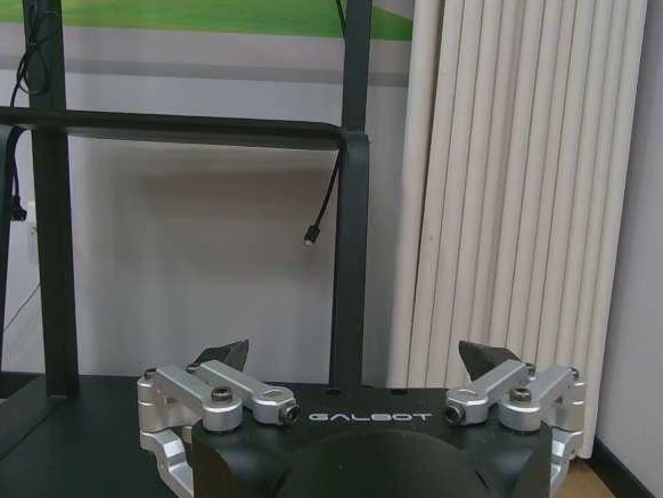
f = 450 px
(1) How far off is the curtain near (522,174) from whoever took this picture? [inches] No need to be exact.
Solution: approximately 29 inches
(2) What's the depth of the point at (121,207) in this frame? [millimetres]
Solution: approximately 908 millimetres
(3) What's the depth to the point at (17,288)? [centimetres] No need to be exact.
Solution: approximately 94 centimetres
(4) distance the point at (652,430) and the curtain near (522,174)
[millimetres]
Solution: approximately 455 millimetres
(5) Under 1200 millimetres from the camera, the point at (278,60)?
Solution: yes
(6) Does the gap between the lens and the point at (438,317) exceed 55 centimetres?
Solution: yes
